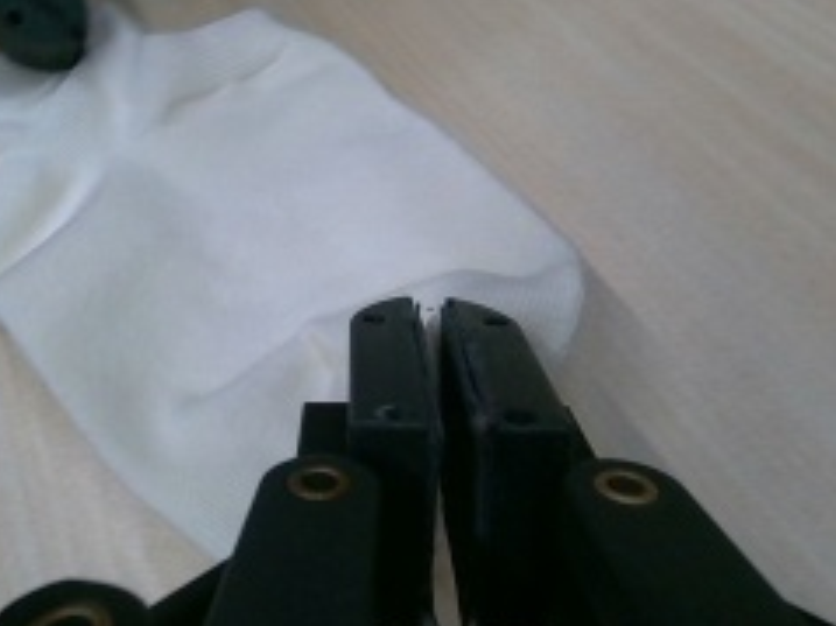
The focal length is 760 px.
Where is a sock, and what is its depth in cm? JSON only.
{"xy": [208, 215], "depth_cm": 13.8}
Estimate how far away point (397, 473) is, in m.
0.074
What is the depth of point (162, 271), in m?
0.132
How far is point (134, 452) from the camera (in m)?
0.117
